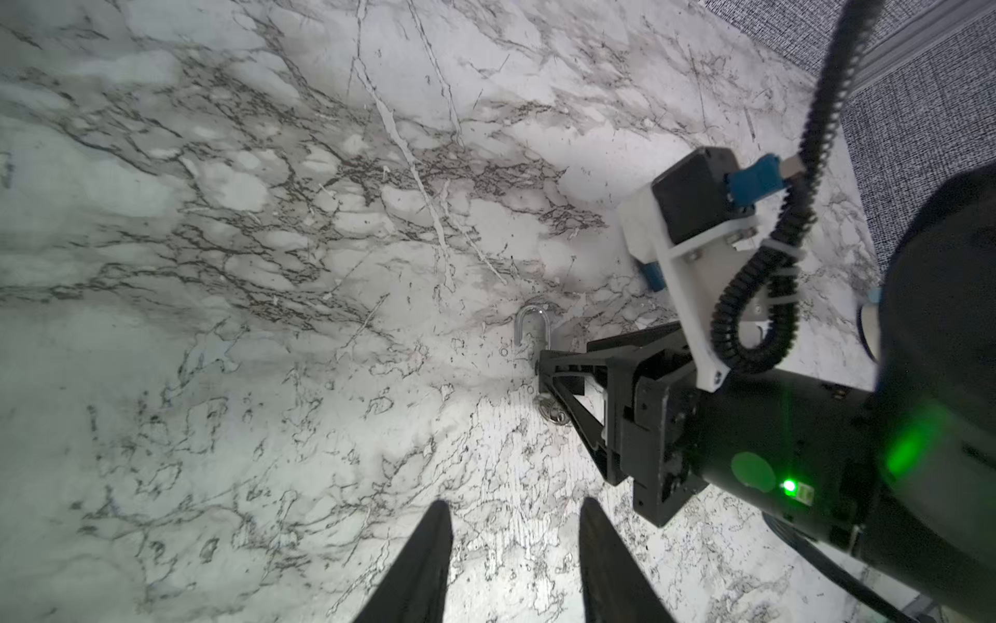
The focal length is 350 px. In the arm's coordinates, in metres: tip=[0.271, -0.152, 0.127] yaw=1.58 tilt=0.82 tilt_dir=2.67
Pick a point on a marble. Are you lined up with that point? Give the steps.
Marble: pixel (299, 187)
Spot straight below the gripper: (414, 464)
Error right in the picture ≈ -0.076 m
Error up in the picture ≈ 0.146 m
Picture right, in the arm's axes = (cos(yaw), sin(yaw)) = (cos(1.58), sin(1.58)) = (-0.009, 1.000)
Picture up, in the arm's axes = (-sin(yaw), cos(yaw)) = (-1.000, -0.009)
Move = error right * picture right + error up * picture up = -0.076 * (-0.009, 1.000) + 0.146 * (-1.000, -0.009) = (-0.145, -0.077) m
Goal = tip + move = (0.271, -0.152) + (-0.145, -0.077) = (0.126, -0.229) m
Length of the move = sqrt((-0.145)^2 + (-0.077)^2) = 0.164 m
Lined up (within 0.02 m)? 0.164 >= 0.02, so no
